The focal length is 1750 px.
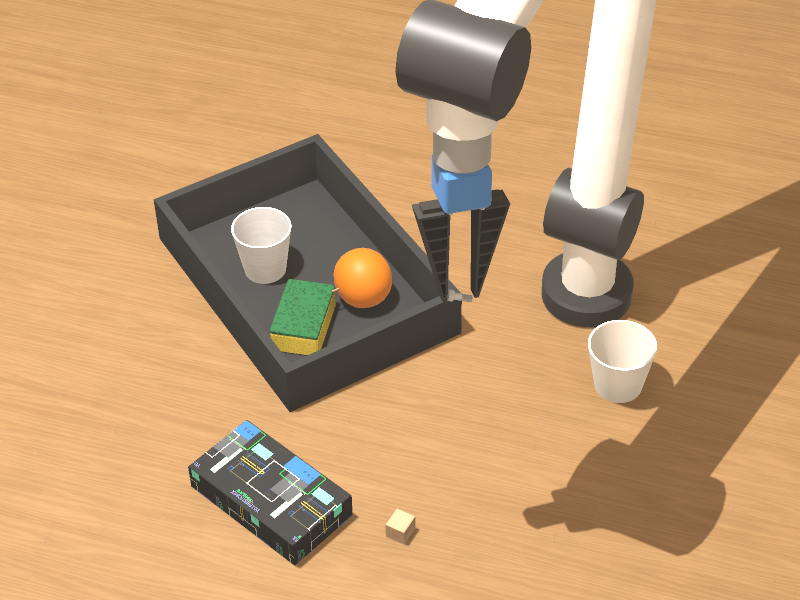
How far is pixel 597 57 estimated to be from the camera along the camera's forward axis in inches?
82.49

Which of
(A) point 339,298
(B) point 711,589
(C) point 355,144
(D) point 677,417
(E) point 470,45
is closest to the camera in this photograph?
(E) point 470,45

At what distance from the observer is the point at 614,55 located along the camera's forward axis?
208.0 centimetres

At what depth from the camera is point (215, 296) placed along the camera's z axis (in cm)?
232.8

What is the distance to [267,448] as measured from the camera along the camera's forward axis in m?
2.143

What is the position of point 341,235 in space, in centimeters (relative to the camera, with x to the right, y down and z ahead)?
(-8.2, -9.1, 246.0)

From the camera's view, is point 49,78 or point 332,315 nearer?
point 332,315

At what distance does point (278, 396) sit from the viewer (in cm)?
225.2

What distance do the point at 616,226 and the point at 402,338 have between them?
0.310m

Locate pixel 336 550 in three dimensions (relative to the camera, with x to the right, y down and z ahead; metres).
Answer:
(-0.075, 0.298, 2.083)

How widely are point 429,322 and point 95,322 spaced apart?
1.489 ft

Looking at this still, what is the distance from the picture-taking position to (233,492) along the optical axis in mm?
2096

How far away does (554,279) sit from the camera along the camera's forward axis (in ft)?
7.698

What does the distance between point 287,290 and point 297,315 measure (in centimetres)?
4.9

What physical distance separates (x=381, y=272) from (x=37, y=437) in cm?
49.2

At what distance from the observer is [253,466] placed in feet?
6.966

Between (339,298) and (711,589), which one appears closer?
(711,589)
